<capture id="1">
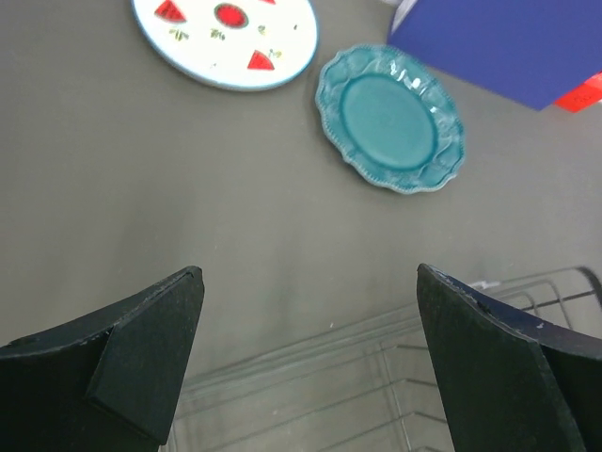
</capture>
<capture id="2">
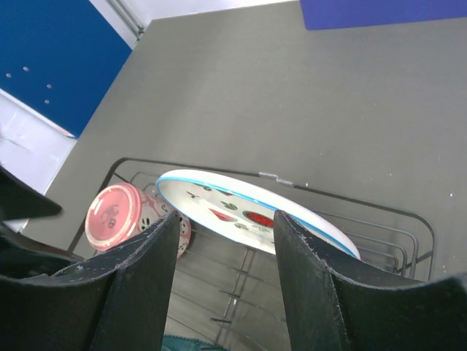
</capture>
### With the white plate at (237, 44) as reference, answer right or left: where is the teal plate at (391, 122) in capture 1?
right

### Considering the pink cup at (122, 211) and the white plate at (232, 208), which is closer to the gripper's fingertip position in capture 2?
the white plate

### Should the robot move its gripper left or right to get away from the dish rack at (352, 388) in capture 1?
left

